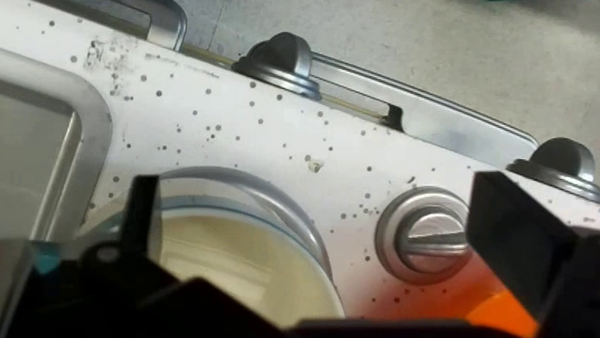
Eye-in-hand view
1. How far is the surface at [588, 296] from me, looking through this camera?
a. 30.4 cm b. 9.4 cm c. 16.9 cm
b
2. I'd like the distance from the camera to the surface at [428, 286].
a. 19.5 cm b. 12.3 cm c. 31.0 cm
c
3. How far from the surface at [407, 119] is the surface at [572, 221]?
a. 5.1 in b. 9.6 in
a
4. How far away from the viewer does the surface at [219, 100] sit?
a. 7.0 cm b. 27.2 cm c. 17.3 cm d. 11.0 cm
b
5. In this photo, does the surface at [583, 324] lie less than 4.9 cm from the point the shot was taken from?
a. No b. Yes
a
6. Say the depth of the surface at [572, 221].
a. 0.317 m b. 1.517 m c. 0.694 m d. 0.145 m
a
